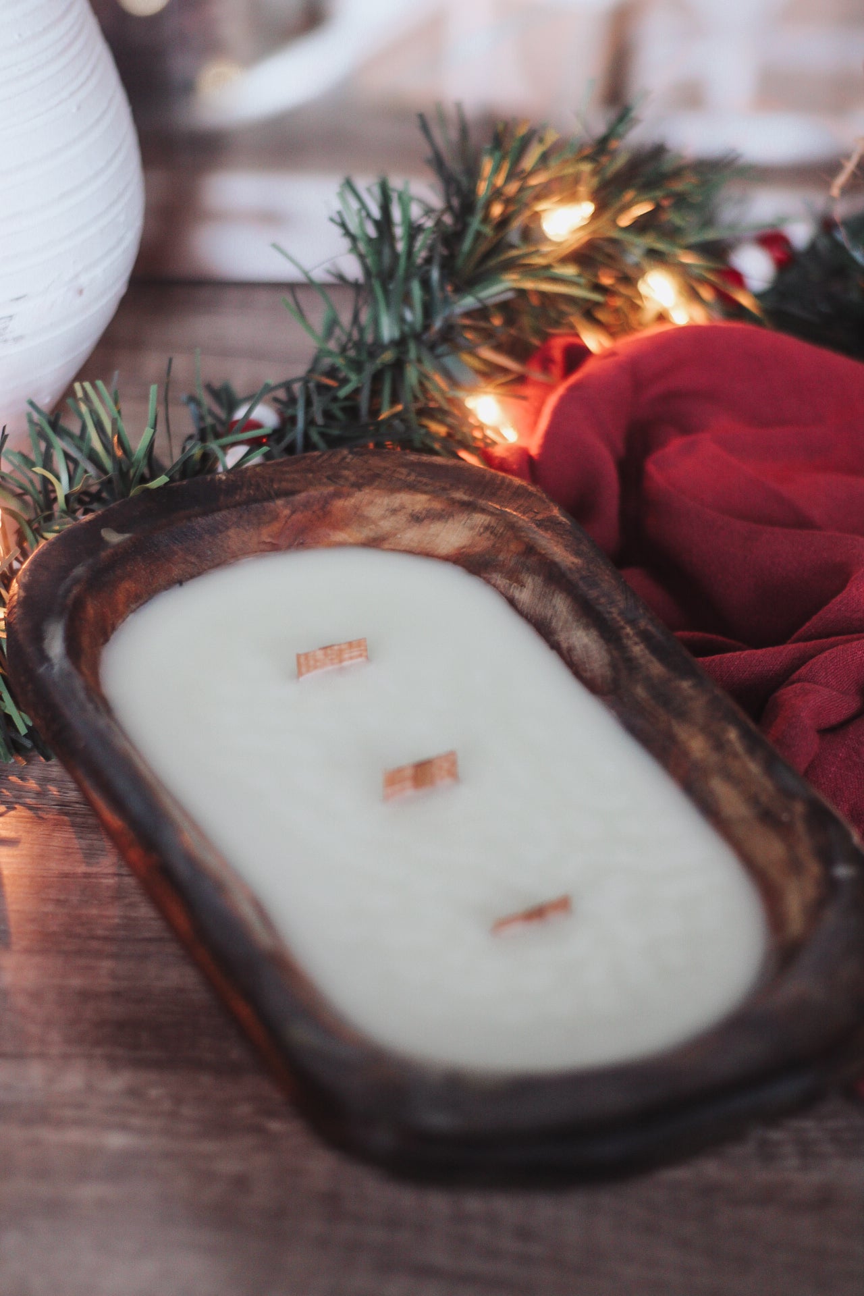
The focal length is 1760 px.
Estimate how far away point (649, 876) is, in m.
0.328
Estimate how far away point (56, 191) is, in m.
0.427
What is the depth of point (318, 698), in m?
0.362
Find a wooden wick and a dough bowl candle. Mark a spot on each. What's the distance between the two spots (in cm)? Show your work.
Wooden wick: at (532, 915), depth ≈ 31.5 cm
Dough bowl candle: at (438, 839), depth ≈ 33.3 cm
Gap across the image ≈ 2.1 cm
Depth gap = 33.3 − 31.5 = 1.8 cm
Total distance = √(gap across the image² + depth gap²) = √(2.1² + 1.8²) = 2.8 cm
